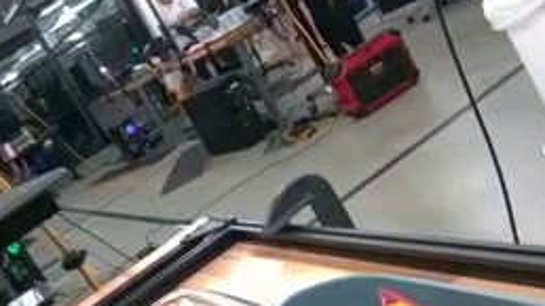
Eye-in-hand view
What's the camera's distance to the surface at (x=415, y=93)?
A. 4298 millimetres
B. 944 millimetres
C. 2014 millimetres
A.
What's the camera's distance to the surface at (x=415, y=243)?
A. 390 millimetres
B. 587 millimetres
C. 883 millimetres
B.
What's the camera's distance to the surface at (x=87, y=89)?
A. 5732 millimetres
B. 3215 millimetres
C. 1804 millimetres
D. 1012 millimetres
A.
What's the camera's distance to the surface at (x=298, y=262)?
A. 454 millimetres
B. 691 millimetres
B.
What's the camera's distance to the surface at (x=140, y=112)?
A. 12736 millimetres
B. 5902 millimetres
B.
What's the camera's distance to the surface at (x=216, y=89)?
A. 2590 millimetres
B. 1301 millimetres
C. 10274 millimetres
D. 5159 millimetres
D.
